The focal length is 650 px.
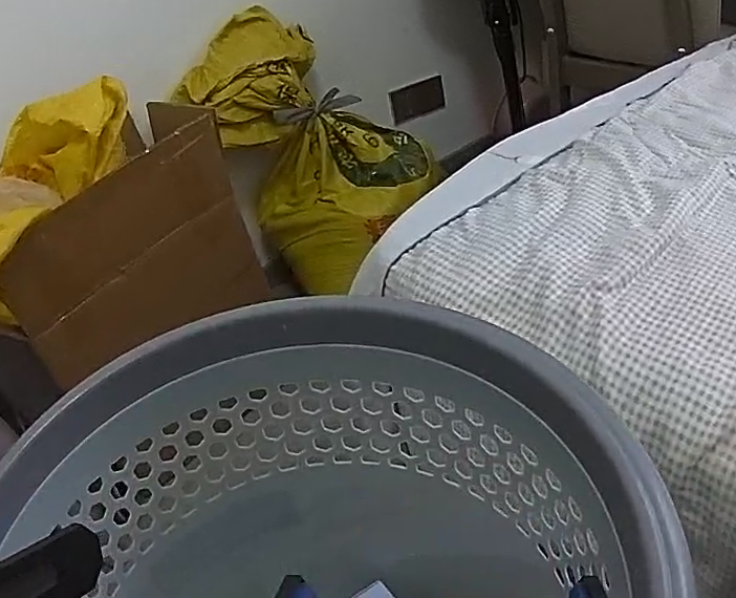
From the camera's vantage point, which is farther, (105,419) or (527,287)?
(527,287)

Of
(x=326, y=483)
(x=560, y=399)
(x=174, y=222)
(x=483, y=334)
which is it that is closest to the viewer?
(x=560, y=399)

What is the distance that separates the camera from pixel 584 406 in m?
0.19

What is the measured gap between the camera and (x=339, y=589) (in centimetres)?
35.3

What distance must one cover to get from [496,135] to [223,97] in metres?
0.87

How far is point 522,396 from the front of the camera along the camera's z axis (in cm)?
22.0

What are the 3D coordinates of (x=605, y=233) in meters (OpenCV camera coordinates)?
(0.179, -0.056, 0.472)

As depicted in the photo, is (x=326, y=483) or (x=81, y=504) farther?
(x=326, y=483)

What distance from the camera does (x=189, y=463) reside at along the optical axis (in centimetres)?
29.3

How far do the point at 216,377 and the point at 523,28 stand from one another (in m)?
1.31

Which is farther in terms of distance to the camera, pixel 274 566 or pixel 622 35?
pixel 622 35

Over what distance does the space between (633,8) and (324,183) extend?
2.215ft

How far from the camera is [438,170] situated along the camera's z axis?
1308 mm

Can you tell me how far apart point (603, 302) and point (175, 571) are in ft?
1.01

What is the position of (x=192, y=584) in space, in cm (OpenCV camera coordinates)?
(-9.7, 14.6, 30.9)

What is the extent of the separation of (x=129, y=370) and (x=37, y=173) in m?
0.77

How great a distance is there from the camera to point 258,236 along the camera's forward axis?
1359mm

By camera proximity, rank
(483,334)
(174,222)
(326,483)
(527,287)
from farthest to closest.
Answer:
(174,222) > (527,287) > (326,483) > (483,334)

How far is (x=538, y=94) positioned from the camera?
146.1 cm

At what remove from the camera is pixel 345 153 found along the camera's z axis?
1244mm

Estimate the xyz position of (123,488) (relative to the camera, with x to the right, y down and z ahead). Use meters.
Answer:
(-0.116, 0.082, 0.276)

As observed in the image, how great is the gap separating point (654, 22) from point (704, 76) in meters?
0.38

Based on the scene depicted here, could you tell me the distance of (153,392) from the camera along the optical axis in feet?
0.89
